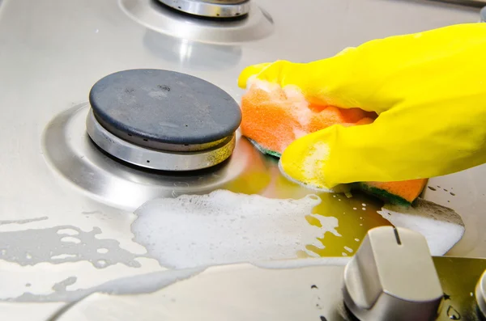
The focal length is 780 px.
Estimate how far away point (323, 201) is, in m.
0.370
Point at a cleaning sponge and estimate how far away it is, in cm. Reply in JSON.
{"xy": [304, 119], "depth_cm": 38.2}
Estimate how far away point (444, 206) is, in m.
0.388
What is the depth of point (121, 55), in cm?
46.8
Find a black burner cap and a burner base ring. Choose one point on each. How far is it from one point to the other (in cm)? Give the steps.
Black burner cap: at (164, 107), depth ≈ 36.7 cm
Burner base ring: at (155, 154), depth ≈ 35.5 cm
Offset in the image plane ≈ 2.2 cm
Depth offset = 36.7 - 35.5 = 1.2 cm
Straight-line distance = √(offset in the image plane² + depth offset²) = √(2.2² + 1.2²) = 2.5 cm
